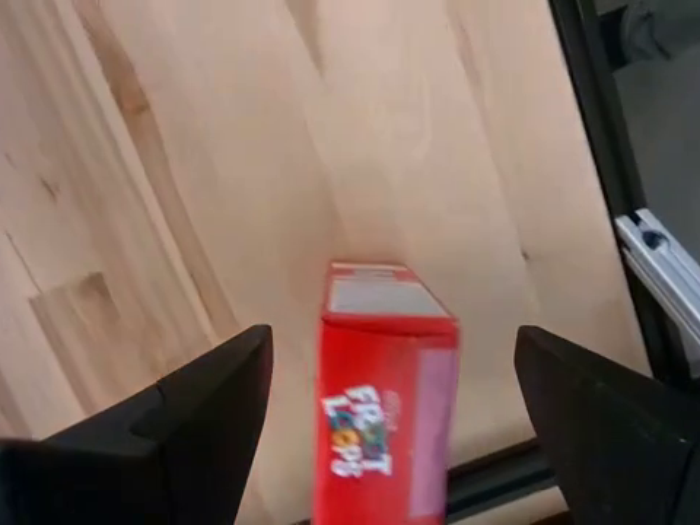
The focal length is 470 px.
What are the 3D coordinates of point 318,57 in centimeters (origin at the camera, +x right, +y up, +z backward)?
(-1.7, 10.9, -25.1)

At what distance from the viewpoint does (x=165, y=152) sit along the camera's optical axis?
0.837ft

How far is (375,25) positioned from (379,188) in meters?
0.086

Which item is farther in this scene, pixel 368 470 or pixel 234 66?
pixel 234 66

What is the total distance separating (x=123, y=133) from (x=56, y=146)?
0.120 feet

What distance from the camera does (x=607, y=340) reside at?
0.278 m

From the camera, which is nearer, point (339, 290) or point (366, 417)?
point (366, 417)

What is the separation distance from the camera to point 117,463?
0.158ft

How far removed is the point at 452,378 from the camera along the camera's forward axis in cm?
15.4

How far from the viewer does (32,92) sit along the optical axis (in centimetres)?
24.9

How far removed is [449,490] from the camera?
27.9 cm

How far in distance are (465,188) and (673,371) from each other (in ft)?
0.553

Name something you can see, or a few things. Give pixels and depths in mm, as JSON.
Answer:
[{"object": "red cereal box", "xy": [384, 394], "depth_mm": 148}]

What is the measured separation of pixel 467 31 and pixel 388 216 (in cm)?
10.7

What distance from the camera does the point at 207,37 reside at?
0.813 ft

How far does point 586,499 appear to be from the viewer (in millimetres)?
79

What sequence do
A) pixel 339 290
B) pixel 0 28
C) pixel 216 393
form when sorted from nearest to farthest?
pixel 216 393 → pixel 339 290 → pixel 0 28

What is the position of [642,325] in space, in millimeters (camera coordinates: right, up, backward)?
(175, -38, -277)
